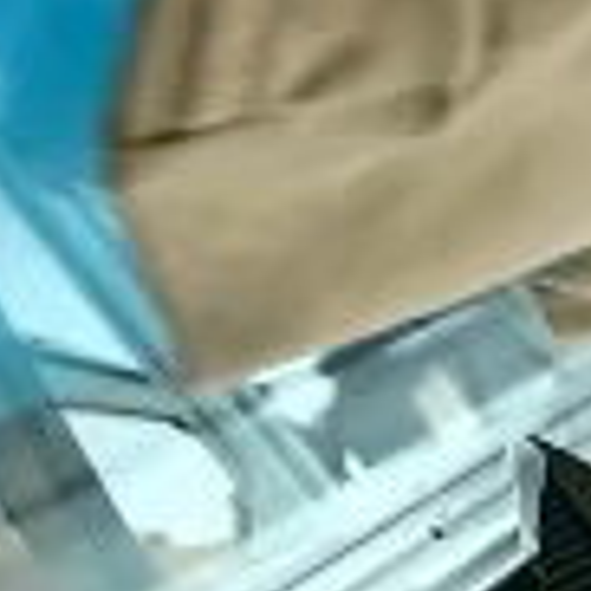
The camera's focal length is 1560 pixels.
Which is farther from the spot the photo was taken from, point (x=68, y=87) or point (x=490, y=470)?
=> Point (x=490, y=470)
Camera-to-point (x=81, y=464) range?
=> 34.5 cm
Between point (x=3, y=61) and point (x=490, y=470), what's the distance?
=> 39.1 cm
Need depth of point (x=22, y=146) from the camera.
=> 21.6 cm
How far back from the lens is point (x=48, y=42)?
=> 19.9 cm
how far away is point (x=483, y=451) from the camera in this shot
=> 55.5 cm
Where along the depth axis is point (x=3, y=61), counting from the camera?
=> 19.6 cm
